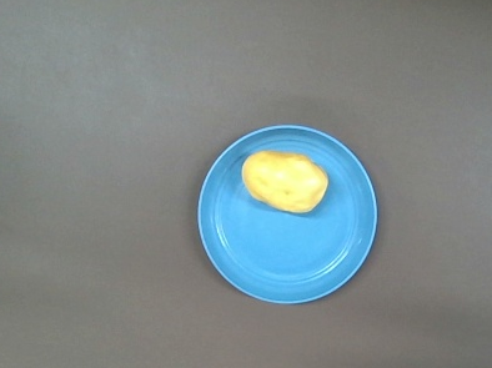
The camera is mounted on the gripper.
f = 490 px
**Can you tell me whether the potato or the light-blue plate at (280, 256) is smaller in real life?
a) the light-blue plate
b) the potato**
b

**Which way in the image, up or down, should the robot move the light-blue plate at (280, 256) to put it at the potato?
a) down
b) up**
b

